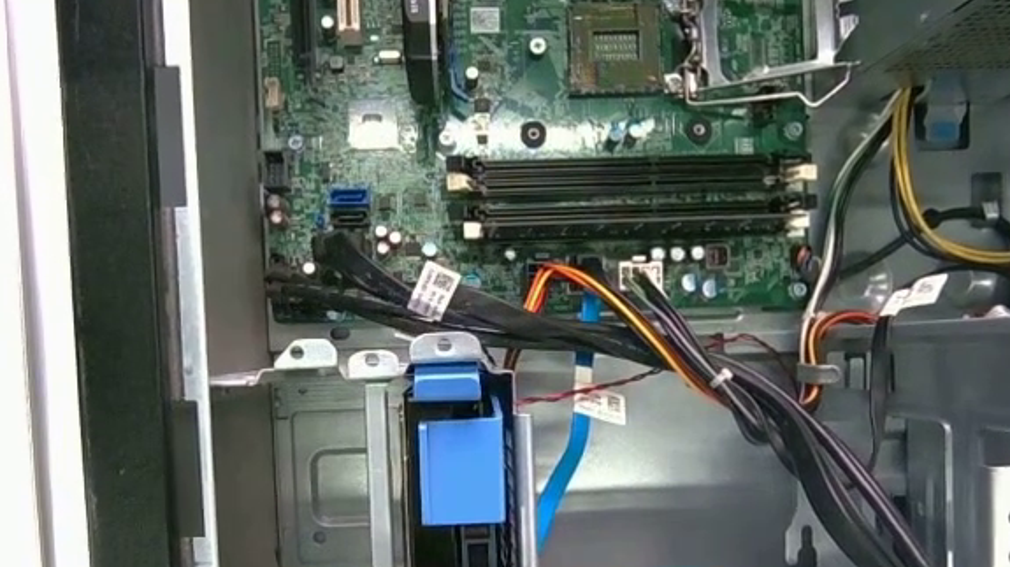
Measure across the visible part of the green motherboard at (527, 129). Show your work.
True size: about 24.3 cm
Opposite edges: (262, 129), (805, 129)
Size in pixels = 805 - 262 = 543 px
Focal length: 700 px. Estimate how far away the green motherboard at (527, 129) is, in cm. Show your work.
Depth = focal length * true size / size in pixels = 700 * 24.3 / 543 = 31.3 cm
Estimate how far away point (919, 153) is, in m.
0.33
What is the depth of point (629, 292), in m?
0.29
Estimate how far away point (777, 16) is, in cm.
31.1
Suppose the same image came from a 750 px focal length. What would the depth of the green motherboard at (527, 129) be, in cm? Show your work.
Depth = focal length * true size / size in pixels = 750 * 24.3 / 543 = 33.6 cm
